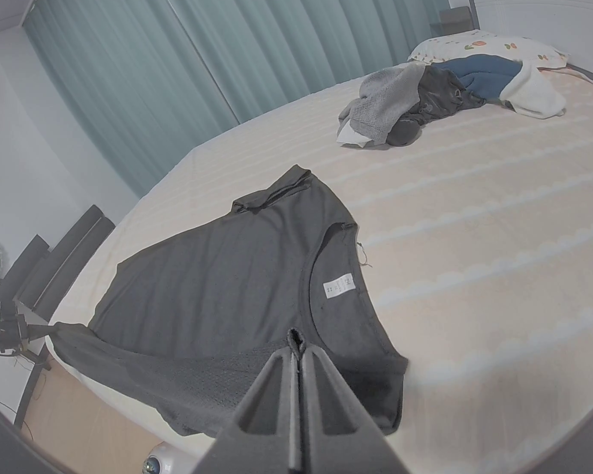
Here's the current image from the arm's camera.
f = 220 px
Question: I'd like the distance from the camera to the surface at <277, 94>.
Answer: 1.392 m

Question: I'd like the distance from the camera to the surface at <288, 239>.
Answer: 0.313 m

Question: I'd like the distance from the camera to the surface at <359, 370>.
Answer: 0.159 m

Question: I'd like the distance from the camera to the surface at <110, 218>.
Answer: 1.895 m

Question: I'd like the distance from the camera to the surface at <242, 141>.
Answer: 0.908 m

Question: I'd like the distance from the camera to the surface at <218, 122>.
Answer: 1.570 m

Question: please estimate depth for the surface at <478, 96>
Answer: 0.364 m

